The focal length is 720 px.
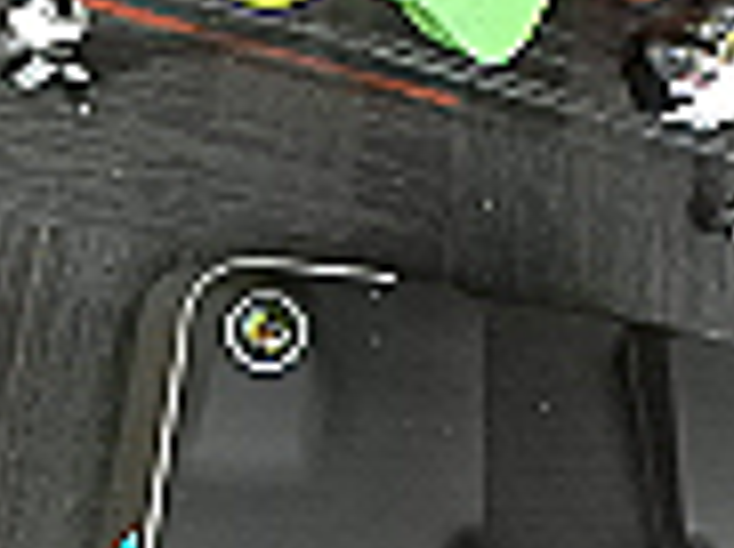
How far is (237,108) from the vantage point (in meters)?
0.82

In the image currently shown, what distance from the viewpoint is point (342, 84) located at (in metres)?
0.87

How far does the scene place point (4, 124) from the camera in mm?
739

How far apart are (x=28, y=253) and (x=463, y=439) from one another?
0.46 m

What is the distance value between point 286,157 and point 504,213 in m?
0.28

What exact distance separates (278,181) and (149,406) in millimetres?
370

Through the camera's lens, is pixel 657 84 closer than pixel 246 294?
No

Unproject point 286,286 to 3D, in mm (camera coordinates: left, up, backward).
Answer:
(56, -9, -526)

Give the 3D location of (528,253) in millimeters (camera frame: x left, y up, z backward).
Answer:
(-209, 26, -914)

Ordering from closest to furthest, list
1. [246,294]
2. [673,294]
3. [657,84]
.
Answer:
[246,294], [657,84], [673,294]

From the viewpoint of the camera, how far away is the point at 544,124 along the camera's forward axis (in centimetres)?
96.0

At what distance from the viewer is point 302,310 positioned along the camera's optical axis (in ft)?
1.71

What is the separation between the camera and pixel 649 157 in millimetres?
1012

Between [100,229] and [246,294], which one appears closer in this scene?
[246,294]

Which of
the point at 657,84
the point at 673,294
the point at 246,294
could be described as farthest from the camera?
the point at 673,294

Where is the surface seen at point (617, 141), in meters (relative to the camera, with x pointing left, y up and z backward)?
(-0.356, 0.190, -0.997)

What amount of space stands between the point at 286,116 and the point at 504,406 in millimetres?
429

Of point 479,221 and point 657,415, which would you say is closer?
point 657,415

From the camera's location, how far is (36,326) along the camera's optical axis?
713 millimetres

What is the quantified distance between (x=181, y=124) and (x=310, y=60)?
17.2cm

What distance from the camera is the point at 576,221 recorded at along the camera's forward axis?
0.95 meters

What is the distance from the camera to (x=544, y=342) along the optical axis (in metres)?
0.64

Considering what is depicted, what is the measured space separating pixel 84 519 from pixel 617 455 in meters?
0.49
